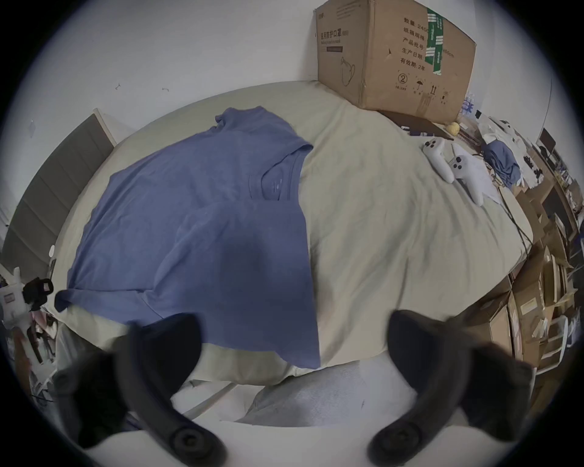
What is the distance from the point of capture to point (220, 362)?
5.65 inches

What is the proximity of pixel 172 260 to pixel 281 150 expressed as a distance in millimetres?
255

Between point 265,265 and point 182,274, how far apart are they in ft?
0.36

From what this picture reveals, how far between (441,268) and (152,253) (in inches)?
16.09

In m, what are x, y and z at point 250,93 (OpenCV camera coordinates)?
(-0.194, -0.666, 0.628)

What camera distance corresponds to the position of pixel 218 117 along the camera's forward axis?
41.5cm

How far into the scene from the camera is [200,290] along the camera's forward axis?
0.18 metres

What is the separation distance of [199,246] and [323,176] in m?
0.21

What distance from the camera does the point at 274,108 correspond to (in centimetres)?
44.9

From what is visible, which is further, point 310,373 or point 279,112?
point 279,112

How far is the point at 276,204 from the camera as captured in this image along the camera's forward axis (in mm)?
231

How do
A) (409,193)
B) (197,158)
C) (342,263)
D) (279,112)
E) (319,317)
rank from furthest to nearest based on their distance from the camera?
(279,112) > (197,158) > (409,193) > (342,263) > (319,317)

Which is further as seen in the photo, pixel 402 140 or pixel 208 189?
pixel 402 140

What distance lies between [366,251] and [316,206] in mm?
90

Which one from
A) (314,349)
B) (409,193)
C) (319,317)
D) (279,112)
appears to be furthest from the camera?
(279,112)

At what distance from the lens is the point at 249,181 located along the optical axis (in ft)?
0.86

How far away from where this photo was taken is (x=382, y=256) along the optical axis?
19.0 centimetres

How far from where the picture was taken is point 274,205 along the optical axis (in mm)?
230

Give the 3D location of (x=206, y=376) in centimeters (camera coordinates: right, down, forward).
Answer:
(-9.4, 15.7, 13.2)

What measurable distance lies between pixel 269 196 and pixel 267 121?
0.903 ft

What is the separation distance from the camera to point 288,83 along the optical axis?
0.71m

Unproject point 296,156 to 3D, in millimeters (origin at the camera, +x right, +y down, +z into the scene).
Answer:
(8, -134, 282)
